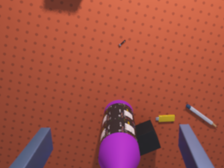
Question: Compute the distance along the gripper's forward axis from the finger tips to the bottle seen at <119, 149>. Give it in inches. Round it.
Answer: 6 in

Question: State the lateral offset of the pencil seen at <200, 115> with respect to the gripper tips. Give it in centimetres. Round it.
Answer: 18 cm right

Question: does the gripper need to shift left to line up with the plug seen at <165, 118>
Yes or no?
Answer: no

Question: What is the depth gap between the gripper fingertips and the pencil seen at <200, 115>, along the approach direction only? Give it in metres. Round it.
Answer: 0.32 m

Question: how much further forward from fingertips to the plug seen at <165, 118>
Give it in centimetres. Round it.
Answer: 32 cm

